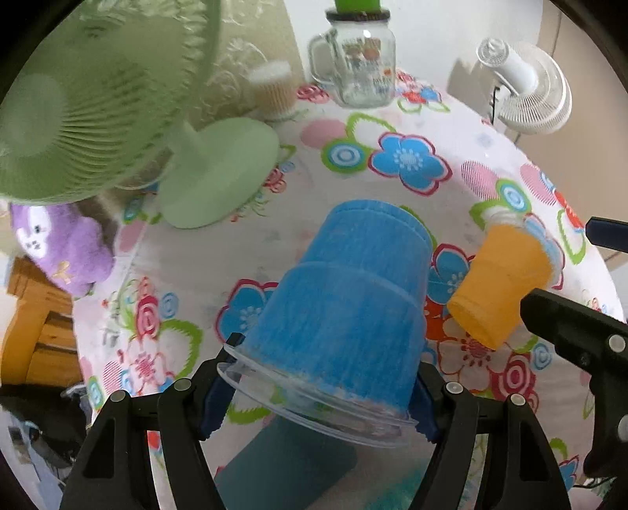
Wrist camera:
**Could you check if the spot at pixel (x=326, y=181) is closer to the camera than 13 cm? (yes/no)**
No.

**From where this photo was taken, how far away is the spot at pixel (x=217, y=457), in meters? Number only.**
0.162

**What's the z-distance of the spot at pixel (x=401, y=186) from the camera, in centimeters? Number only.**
21.4

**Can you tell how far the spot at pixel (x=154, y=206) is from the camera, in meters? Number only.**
0.271

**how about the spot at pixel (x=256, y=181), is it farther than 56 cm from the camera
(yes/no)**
No.

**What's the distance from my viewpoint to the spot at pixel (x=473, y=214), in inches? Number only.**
7.6

